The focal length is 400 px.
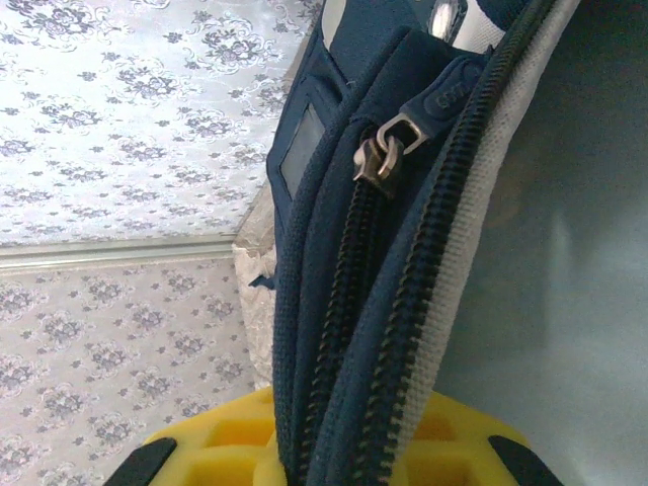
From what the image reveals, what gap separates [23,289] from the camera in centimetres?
63.6

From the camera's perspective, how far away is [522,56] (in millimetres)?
76

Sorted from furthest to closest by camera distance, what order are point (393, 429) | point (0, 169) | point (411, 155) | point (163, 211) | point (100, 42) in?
point (163, 211)
point (0, 169)
point (100, 42)
point (411, 155)
point (393, 429)

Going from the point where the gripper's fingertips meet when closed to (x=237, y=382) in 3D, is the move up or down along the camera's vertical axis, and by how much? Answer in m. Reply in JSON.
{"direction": "down", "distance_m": 0.220}

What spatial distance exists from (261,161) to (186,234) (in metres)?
0.273

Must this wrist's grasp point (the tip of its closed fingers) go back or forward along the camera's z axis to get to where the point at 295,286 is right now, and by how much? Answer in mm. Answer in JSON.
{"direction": "back", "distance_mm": 21}

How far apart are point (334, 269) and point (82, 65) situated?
0.358m

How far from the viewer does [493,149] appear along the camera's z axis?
67mm

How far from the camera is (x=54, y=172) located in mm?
458

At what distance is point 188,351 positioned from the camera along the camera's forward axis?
2.319 feet

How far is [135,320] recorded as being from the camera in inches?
27.08

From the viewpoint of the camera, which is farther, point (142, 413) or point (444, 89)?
point (142, 413)

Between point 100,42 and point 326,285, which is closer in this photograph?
point 326,285

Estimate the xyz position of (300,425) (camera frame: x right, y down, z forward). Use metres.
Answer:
(-0.004, 0.030, 0.066)

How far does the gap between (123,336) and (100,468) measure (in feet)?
0.652

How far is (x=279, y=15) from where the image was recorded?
1.047 feet

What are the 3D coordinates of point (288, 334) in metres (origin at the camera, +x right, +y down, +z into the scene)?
(-0.007, 0.016, 0.070)

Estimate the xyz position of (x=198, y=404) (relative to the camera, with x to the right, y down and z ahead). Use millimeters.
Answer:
(-222, 282, 686)

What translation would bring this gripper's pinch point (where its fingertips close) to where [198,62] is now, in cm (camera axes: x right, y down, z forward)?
(-11.4, -19.5, 25.4)

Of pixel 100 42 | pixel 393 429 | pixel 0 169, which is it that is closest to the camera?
pixel 393 429

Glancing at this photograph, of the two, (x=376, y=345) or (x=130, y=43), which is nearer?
(x=376, y=345)

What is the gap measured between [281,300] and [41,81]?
37.9cm

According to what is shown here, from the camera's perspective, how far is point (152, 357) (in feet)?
2.231

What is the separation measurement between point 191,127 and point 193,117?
0.017 meters

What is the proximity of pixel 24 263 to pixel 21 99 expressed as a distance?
0.390 meters

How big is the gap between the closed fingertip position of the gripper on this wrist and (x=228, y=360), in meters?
0.686

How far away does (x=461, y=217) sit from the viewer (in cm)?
6.3
